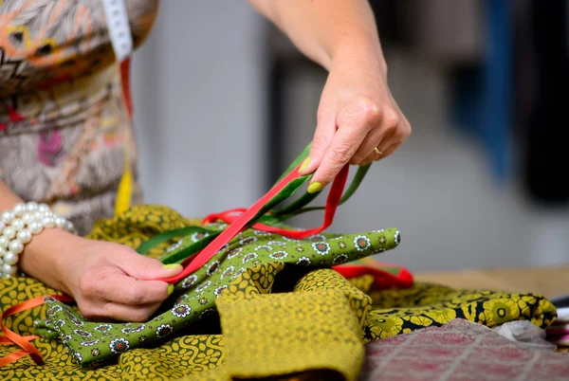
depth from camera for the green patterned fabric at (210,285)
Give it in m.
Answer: 0.968
